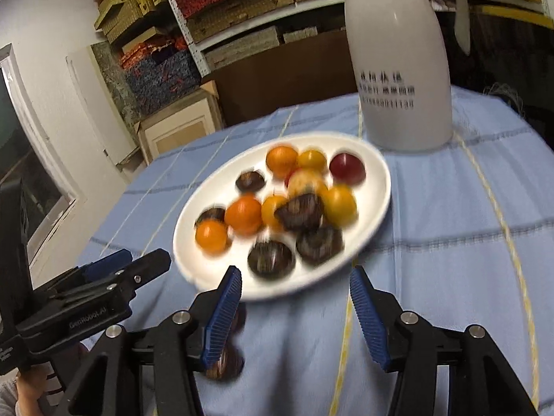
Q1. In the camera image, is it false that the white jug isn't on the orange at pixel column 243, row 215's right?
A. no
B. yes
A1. B.

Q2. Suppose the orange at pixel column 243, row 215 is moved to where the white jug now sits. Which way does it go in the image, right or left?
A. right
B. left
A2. A.

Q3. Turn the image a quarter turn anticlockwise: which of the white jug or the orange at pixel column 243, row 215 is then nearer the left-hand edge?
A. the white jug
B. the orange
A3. A.

